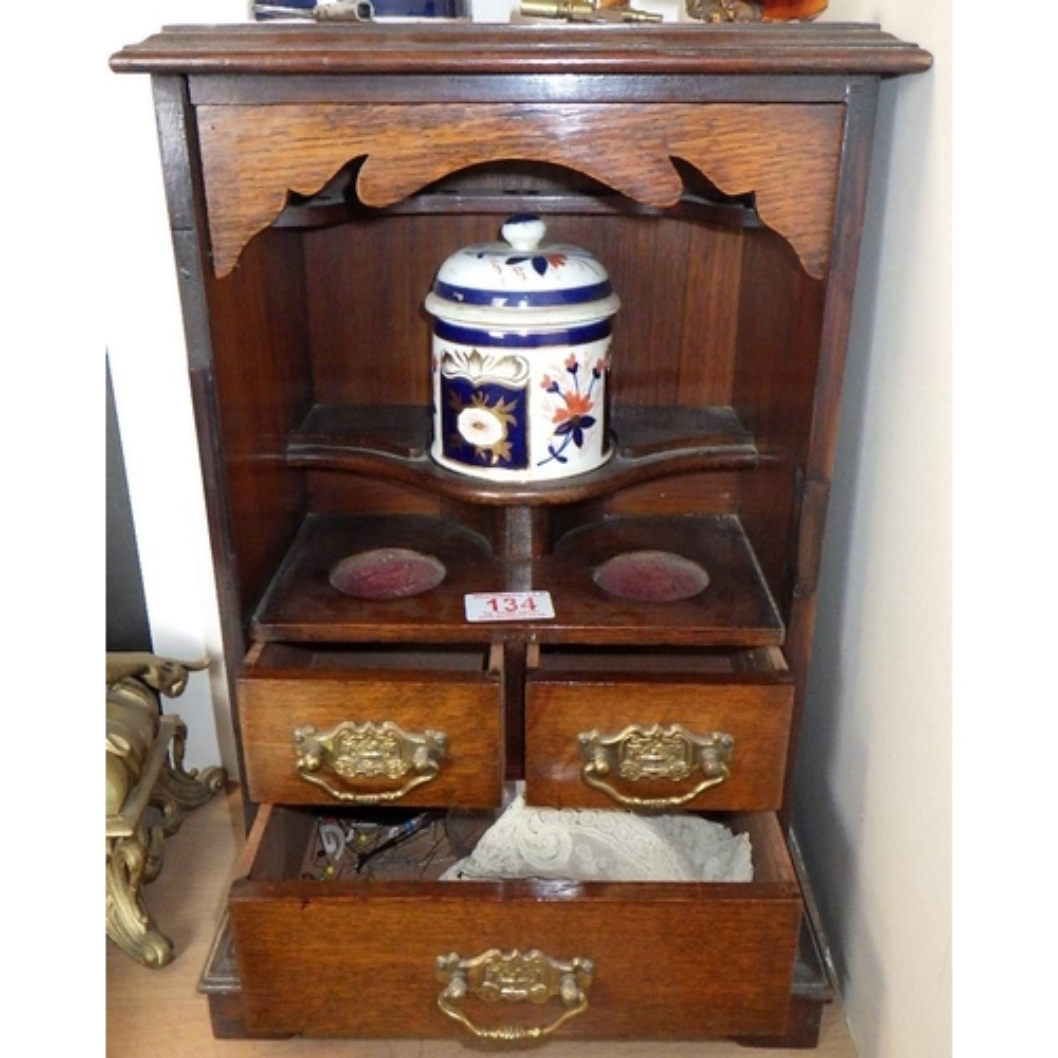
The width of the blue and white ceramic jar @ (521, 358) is 8.9 cm.
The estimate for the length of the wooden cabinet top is 36.3 cm.
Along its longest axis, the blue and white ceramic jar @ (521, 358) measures 13.6 cm.
